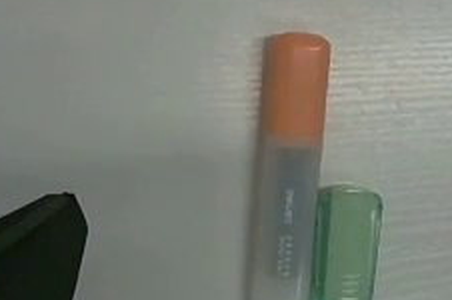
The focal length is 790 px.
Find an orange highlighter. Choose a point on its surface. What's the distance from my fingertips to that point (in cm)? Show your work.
Where the fingertips would meet: at (298, 212), depth ≈ 14.9 cm
Orange highlighter: at (297, 65), depth ≈ 31.3 cm
Ahead = object depth - fingertip depth = 31.3 - 14.9 = 16.4 cm
Right of the fingertips ≈ -0.8 cm
Down from the fingertips ≈ -3.8 cm
Total distance = √(ahead² + right² + down²) = √(16.4² + (-0.8)² + (-3.8)²) = 16.9 cm
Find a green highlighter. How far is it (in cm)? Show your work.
Pixel: (351, 213)
Opposite edges: (315, 285), (372, 288)
Span in the image = √((372 - 315)² + (288 - 285)²) = 57 px
Actual span ≈ 2.4 cm
Depth = focal length × actual span / span in the image = 790 × 2.4 / 57 = 33.3 cm
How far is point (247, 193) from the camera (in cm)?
32.5
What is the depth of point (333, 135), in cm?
33.3
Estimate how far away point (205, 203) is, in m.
0.321
